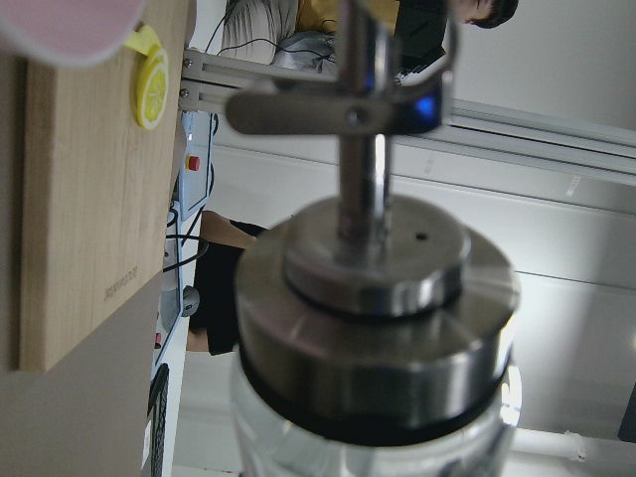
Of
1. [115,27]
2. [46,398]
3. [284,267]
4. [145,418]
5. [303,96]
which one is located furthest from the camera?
[145,418]

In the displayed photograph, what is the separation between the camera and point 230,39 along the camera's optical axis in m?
1.31

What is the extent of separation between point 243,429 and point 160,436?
101.0 cm

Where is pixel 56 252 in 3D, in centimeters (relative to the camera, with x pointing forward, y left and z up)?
(28.5, 16.3, -1.0)

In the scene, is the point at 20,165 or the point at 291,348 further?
the point at 20,165

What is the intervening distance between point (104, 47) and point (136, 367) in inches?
21.05

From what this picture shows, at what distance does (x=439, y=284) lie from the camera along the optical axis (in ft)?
0.50

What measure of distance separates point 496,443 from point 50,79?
11.84 inches

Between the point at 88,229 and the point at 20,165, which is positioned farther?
the point at 88,229

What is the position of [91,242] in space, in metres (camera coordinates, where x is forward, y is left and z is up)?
(0.332, 0.164, -0.004)

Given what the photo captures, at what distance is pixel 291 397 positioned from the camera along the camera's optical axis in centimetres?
15.8

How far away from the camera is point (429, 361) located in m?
0.14

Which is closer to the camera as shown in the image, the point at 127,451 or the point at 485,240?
the point at 485,240

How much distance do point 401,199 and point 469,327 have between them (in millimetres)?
72

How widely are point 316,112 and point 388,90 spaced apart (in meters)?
0.02

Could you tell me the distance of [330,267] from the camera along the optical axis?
0.511ft

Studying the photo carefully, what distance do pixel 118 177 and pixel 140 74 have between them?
0.08m

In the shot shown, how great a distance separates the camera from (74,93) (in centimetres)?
27.4

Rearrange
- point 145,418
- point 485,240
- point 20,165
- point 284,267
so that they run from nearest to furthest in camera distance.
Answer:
point 284,267, point 485,240, point 20,165, point 145,418

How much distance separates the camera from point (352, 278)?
150 millimetres

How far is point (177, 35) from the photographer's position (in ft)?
1.46

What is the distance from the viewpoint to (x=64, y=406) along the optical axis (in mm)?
368

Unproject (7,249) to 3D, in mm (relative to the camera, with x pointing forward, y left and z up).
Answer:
(261, 178, -7)
